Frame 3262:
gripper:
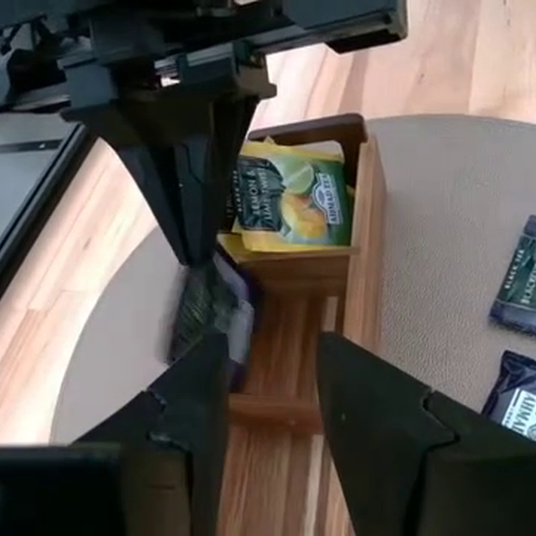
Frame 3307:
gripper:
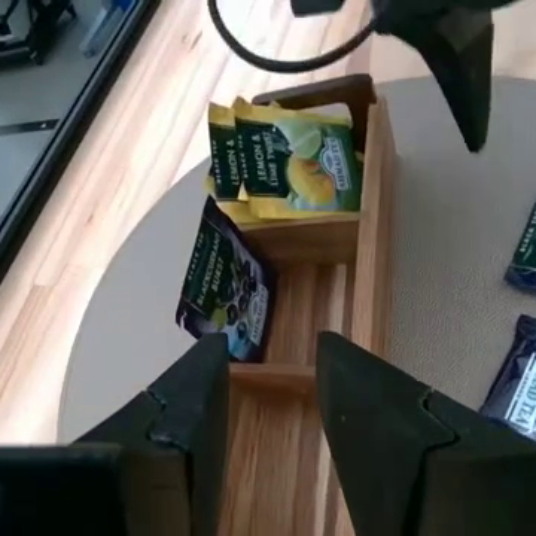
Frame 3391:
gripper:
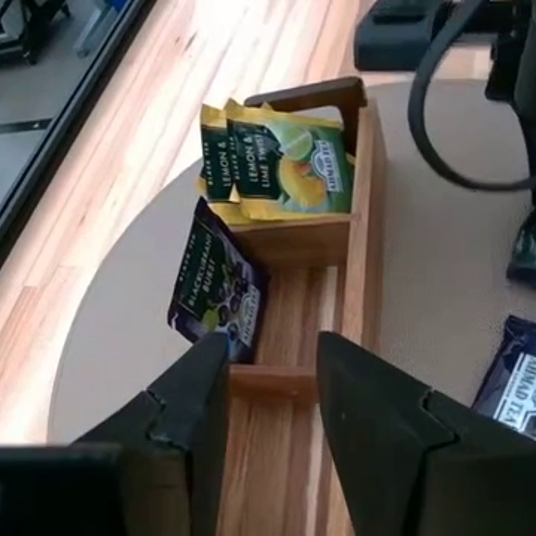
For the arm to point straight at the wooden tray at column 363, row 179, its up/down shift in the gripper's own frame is 1.8 centimeters up.
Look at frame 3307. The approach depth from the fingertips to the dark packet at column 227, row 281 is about 11.6 centimeters.
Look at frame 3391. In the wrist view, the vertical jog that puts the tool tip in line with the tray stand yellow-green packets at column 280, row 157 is 2.6 centimeters up.
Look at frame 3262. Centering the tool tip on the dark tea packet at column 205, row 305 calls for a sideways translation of 2.2 centimeters to the left.
